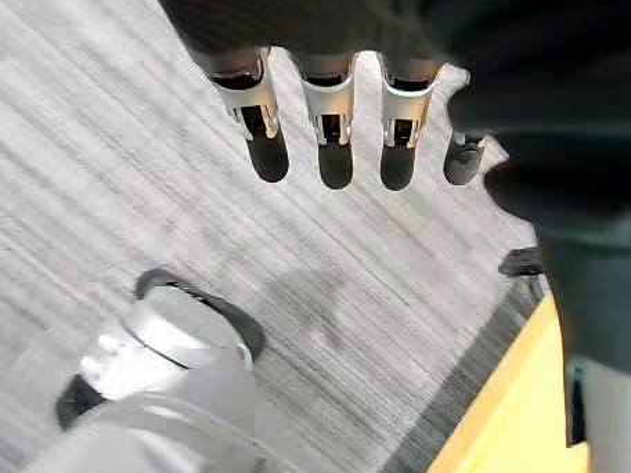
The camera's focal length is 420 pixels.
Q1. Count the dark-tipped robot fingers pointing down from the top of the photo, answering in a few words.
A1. Four fingers

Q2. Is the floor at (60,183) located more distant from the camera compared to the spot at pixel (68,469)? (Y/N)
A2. Y

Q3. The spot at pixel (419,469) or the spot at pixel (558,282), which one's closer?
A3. the spot at pixel (558,282)

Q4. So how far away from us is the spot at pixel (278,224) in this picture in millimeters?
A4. 613 mm

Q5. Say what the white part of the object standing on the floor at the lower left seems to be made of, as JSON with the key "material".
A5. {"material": "plastic or painted metal"}

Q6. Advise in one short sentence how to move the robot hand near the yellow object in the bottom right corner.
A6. Move slowly and keep the fingers clear of its straight edge to avoid bumping it.

